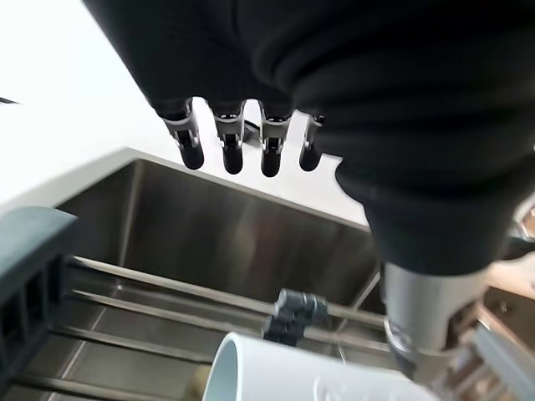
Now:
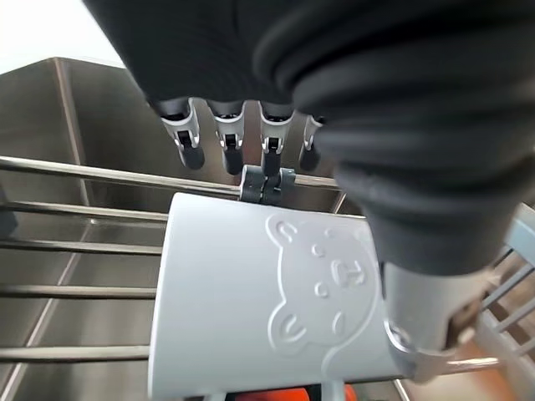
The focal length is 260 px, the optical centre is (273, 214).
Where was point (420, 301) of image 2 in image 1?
on the gripper
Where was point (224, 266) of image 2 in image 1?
out of view
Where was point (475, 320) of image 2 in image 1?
on the gripper
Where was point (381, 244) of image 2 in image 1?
on the gripper
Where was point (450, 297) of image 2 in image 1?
on the gripper
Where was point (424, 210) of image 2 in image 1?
on the gripper
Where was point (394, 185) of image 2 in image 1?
on the gripper
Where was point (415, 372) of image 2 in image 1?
on the gripper
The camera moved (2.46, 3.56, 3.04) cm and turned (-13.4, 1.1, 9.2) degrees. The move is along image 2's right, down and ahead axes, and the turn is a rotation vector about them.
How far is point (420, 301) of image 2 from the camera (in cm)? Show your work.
Same point in image 1: it moves with the camera, so can't triangulate
Depth ≈ 7.0 cm
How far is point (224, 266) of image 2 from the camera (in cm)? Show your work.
Same point in image 1: out of view, so can't triangulate
Depth ≈ 8.8 cm
